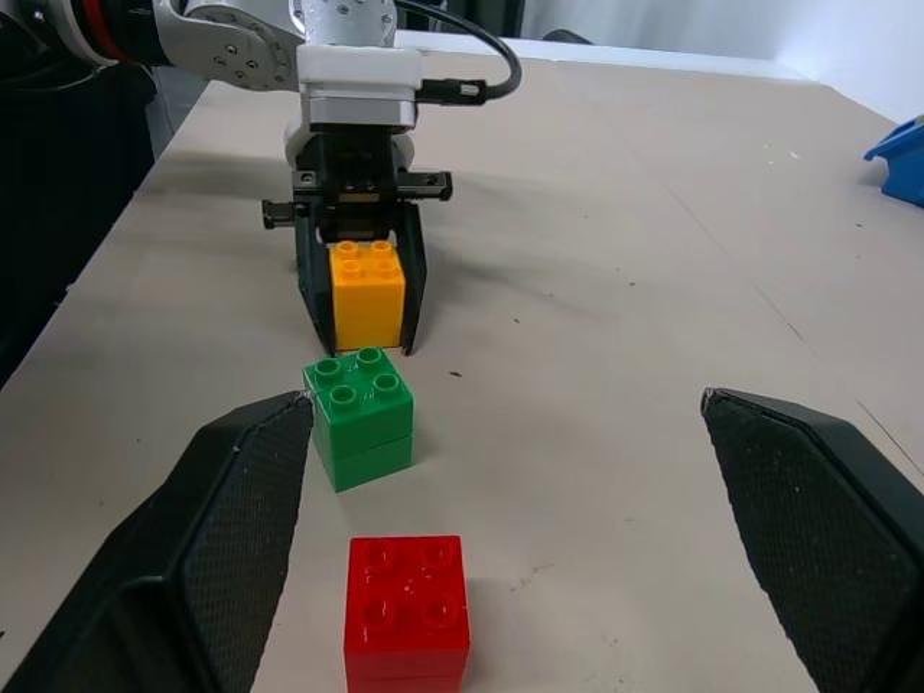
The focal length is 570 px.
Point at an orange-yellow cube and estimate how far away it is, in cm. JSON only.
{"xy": [367, 275], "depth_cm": 24.7}
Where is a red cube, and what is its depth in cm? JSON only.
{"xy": [406, 634], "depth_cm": 13.8}
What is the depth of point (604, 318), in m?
0.29
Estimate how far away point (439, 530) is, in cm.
19.7
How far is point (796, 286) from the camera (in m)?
0.34
